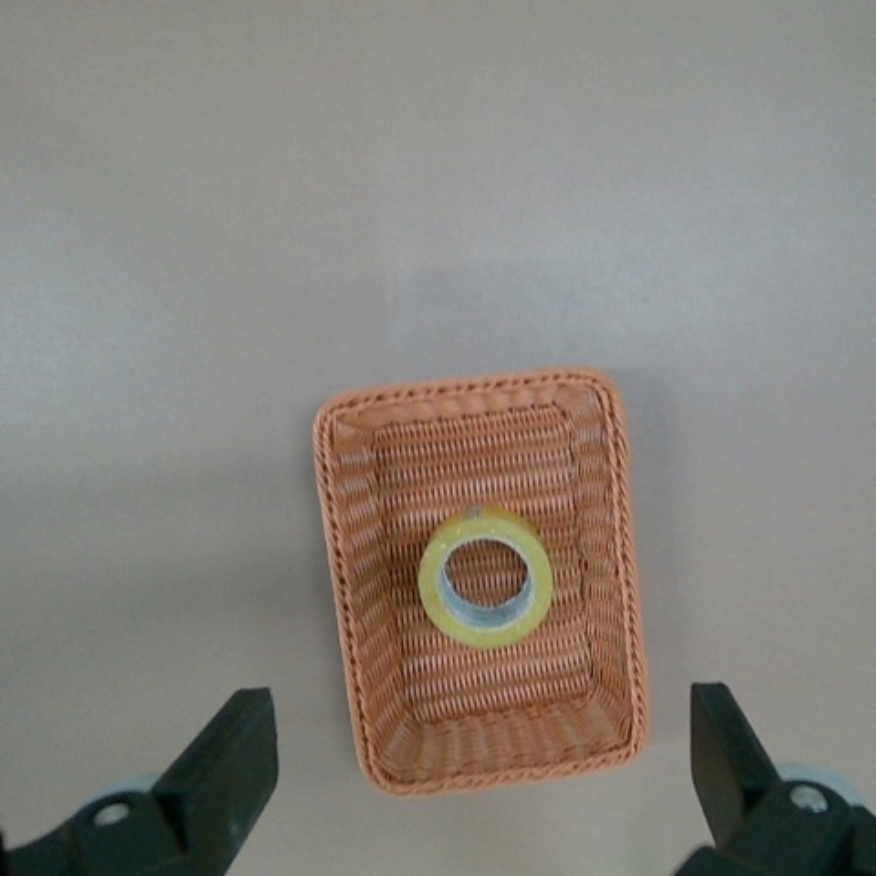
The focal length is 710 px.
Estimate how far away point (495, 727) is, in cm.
63.9
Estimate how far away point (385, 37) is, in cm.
57.7
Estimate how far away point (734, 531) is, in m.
0.638
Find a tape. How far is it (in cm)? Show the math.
Position in the image: (475, 625)
Edge pixels: (454, 517), (515, 640)
Apparent size = √((515 - 454)² + (640 - 517)²) = 137 px
Physical size ≈ 11.5 cm
Depth = focal length · physical size / apparent size = 710 · 11.5 / 137 = 59.6 cm
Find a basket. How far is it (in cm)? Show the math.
Position in the image: (449, 716)
Edge pixels: (463, 380), (505, 781)
Apparent size = √((505 - 463)² + (781 - 380)²) = 403 px
Physical size ≈ 33.9 cm
Depth = focal length · physical size / apparent size = 710 · 33.9 / 403 = 59.7 cm
